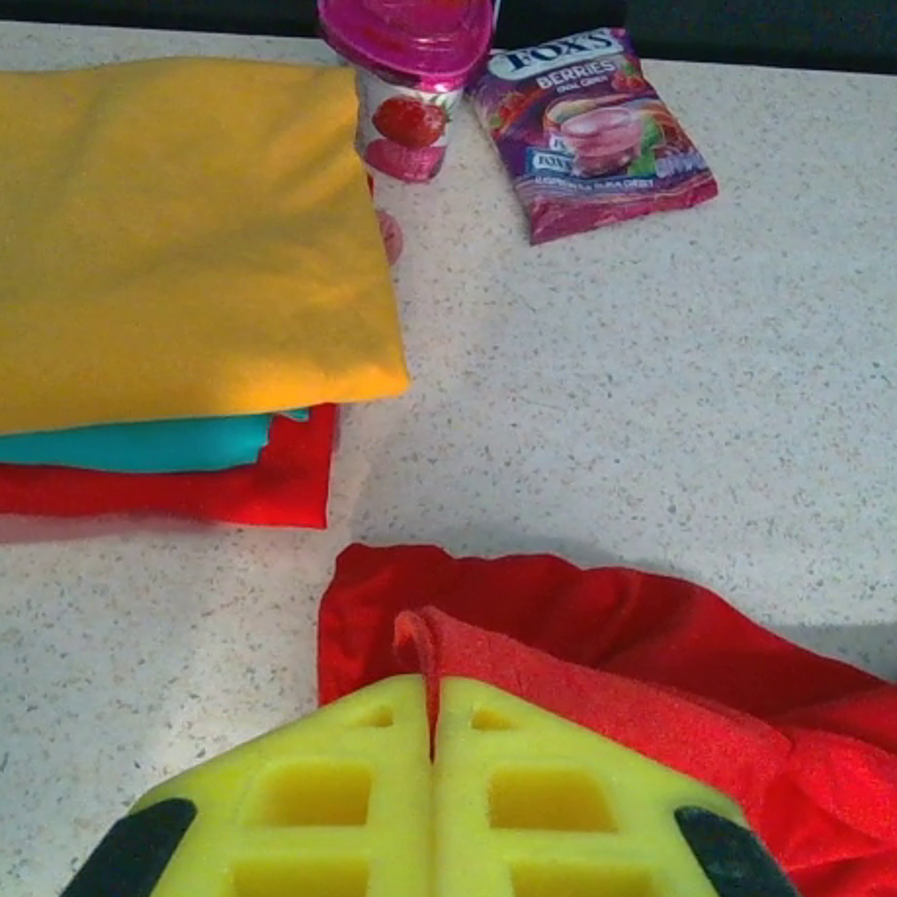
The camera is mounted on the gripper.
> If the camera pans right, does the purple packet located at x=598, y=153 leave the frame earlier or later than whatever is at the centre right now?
Later.
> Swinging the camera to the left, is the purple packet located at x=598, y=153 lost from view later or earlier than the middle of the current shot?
Earlier.
